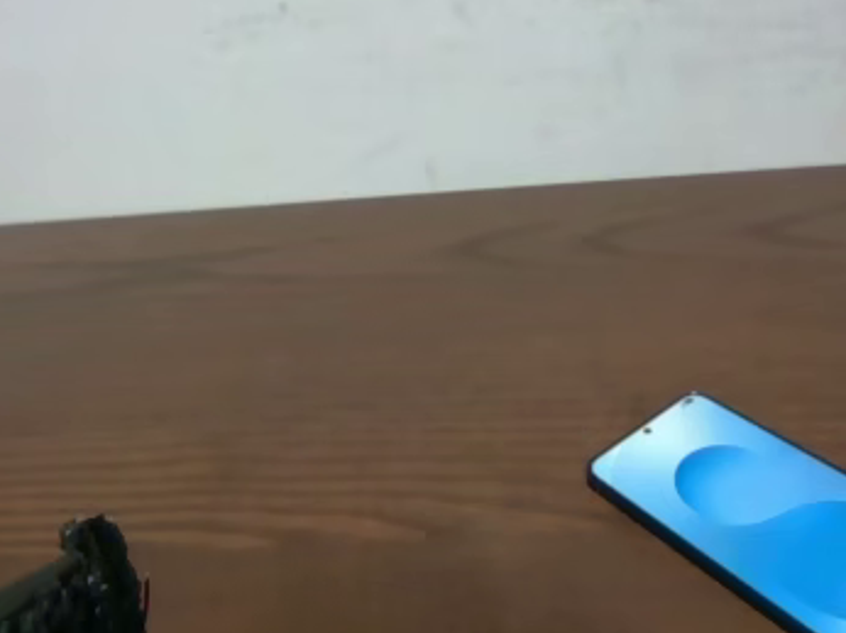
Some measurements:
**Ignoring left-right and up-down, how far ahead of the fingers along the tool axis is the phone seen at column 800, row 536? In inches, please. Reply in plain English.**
The along-axis distance from the fingertips to the phone seen at column 800, row 536 works out to 6.3 inches.

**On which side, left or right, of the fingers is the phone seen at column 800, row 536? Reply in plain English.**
To bring the tool in line with the phone seen at column 800, row 536, nudge it right.

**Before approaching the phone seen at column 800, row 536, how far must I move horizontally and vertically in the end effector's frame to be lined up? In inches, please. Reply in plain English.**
Aligning the claw with the phone seen at column 800, row 536 in gripper coordinates takes 4.3 inches to the right and 5.2 inches down.

